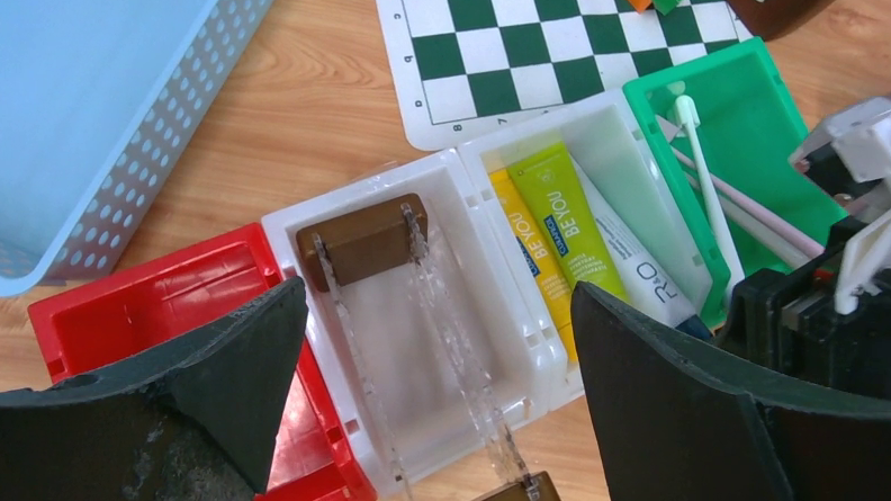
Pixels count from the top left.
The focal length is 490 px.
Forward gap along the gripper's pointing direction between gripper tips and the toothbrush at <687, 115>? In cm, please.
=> 23.5 cm.
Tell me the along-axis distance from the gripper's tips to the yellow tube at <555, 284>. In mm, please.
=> 98 mm.
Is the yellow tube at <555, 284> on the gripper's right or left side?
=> Right.
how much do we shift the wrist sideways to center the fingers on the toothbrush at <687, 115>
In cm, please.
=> Right 19.5 cm.
